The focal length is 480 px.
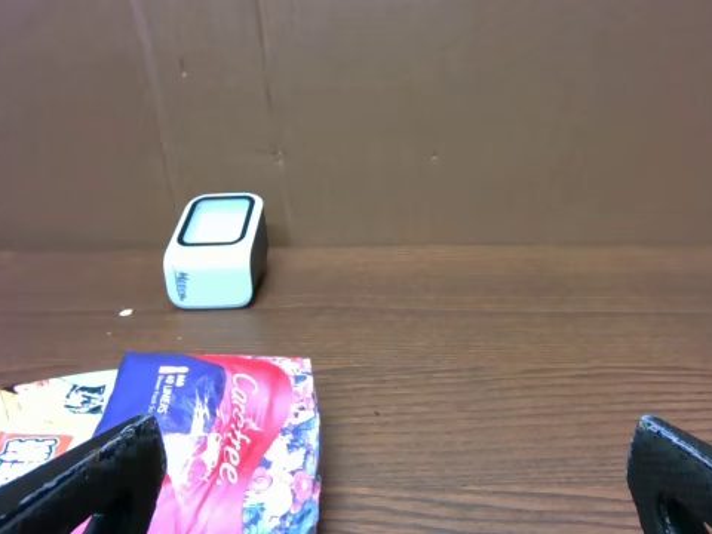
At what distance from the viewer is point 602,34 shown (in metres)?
0.508

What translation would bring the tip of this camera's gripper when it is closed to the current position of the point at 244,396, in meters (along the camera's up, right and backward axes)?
(-0.041, -0.072, -0.192)

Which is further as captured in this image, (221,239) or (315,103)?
(315,103)

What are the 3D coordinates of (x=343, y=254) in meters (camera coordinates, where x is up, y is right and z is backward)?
(0.016, -0.015, -0.630)

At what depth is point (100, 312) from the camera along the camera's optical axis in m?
0.532

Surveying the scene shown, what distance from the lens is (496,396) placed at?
367 millimetres

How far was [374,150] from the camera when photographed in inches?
23.52

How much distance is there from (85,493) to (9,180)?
0.753 meters

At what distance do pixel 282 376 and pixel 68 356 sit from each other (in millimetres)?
263

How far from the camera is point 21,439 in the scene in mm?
296

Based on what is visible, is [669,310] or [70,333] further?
[70,333]

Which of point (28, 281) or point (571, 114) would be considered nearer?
point (571, 114)

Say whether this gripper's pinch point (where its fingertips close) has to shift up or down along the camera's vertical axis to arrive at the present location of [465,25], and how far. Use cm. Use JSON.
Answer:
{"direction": "up", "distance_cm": 30.2}

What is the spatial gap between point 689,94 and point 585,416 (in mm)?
417

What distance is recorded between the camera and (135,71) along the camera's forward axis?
1.942 ft

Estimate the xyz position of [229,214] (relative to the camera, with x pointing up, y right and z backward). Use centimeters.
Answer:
(5.8, -13.9, -54.6)

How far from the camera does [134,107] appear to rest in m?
0.612

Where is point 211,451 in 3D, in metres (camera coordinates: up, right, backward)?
(-0.094, -0.073, -0.251)

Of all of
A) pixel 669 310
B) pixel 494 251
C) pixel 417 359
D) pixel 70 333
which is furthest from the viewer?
pixel 494 251

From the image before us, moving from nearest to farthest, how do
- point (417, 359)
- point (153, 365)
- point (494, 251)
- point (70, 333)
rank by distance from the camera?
point (153, 365) → point (417, 359) → point (70, 333) → point (494, 251)

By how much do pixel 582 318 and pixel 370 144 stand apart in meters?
0.319

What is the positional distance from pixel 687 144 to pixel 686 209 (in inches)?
3.34

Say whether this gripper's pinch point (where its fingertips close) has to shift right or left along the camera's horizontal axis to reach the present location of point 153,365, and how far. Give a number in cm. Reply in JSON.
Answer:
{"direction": "left", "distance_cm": 13.0}

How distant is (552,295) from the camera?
0.500 m

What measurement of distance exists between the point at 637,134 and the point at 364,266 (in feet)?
1.195

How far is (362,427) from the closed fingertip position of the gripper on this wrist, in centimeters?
26.8

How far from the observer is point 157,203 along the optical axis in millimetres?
666
